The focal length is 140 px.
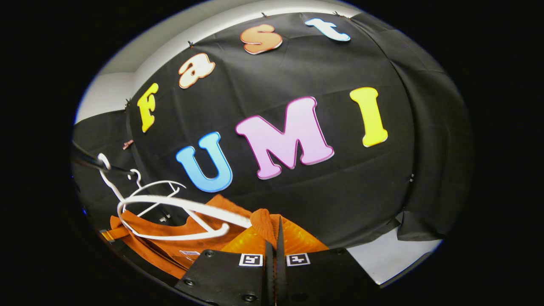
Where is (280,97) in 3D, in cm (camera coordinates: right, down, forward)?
(2.9, -27.3, 50.8)

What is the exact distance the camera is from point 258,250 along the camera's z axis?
0.075 metres

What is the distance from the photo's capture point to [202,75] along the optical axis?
50.2 centimetres

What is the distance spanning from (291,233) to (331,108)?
542 millimetres

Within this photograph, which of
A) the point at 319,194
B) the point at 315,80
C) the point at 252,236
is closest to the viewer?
the point at 252,236

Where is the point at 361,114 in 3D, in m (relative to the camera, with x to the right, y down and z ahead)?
(0.386, -0.207, 0.482)

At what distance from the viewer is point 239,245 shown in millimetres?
79

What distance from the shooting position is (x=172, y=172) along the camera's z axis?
2.189 ft

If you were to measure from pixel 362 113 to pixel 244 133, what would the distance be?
1.748ft

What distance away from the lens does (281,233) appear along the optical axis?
0.098 meters

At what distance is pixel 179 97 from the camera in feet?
1.772

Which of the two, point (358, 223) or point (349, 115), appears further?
point (358, 223)

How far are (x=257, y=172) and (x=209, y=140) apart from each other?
0.282 m

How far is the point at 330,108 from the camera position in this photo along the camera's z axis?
19.41 inches

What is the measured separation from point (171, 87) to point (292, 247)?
921 mm

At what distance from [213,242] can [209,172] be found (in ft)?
1.809

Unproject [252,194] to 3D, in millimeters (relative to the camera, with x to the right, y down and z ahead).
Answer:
(-103, 218, 647)

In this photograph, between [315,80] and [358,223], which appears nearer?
[315,80]

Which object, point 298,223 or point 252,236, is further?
point 298,223

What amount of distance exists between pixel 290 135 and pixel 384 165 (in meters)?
0.537

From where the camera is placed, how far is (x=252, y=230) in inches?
4.08

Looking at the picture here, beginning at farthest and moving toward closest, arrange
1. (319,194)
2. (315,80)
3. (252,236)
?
(319,194) > (315,80) > (252,236)

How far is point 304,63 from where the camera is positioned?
1.459 ft
